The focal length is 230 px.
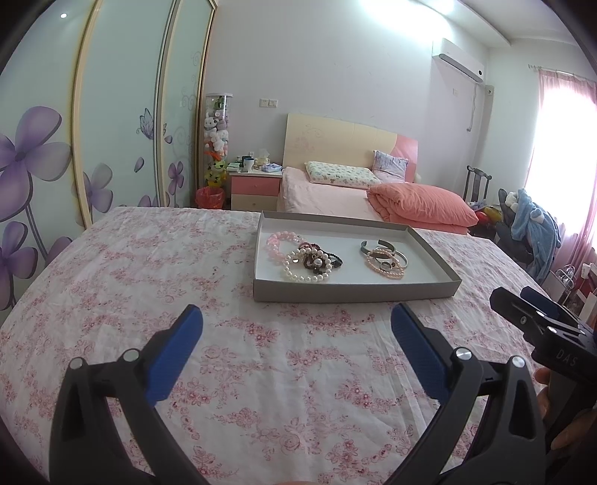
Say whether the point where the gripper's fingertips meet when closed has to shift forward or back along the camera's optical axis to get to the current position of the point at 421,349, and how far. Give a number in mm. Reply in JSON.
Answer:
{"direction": "back", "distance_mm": 54}

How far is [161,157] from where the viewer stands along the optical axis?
126.6cm

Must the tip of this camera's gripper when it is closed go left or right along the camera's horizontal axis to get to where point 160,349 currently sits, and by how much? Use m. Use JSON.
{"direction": "left", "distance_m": 0.050}

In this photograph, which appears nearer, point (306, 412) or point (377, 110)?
point (306, 412)

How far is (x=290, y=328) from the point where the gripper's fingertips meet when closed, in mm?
130

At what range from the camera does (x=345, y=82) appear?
1861mm

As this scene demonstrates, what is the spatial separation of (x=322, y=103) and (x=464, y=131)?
6.517ft

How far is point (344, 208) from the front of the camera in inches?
57.95

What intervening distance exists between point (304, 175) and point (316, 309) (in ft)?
6.203

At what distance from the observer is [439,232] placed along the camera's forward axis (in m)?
0.569

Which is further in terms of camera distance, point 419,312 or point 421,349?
point 419,312

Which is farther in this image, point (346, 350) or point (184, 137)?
point (184, 137)

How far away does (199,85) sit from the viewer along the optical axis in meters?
1.650

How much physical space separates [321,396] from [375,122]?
2520 mm

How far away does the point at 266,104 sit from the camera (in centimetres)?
191.8

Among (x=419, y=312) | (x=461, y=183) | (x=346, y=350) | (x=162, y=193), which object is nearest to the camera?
(x=346, y=350)

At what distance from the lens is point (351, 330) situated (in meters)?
0.252

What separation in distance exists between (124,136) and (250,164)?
1.244 m

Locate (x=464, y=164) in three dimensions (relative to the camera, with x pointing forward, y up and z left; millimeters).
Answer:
(2406, 1095, -2307)

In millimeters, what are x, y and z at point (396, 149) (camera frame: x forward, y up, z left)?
(2175, 1022, -1072)

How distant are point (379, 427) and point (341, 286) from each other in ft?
0.555

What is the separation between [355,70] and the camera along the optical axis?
1.793 metres

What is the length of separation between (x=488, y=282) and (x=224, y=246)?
54.9 cm

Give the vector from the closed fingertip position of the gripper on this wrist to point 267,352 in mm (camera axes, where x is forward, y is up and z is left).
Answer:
(83, -76, 30)

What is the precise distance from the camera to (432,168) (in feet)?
7.877

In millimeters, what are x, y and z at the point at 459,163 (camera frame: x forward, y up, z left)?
(2395, 1076, -2181)

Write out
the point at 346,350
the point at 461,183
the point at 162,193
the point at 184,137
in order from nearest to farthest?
the point at 346,350, the point at 162,193, the point at 184,137, the point at 461,183
